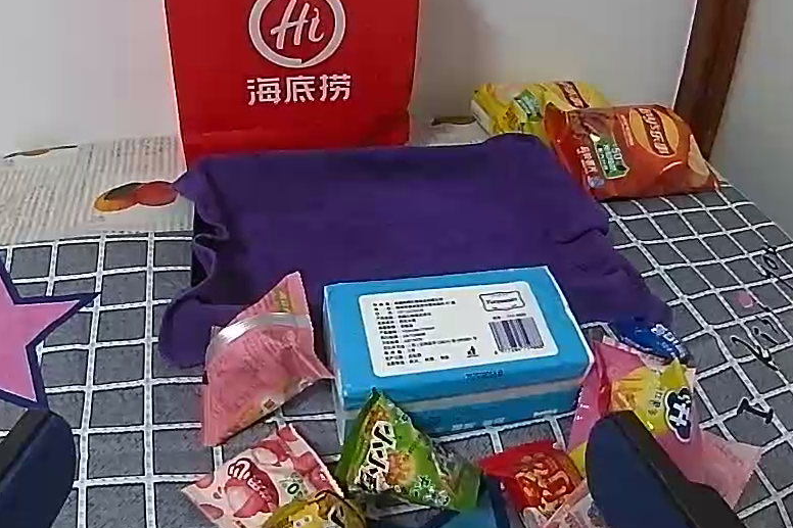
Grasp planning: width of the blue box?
98 millimetres.
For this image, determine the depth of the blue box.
358 millimetres.
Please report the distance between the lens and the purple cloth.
556 millimetres.
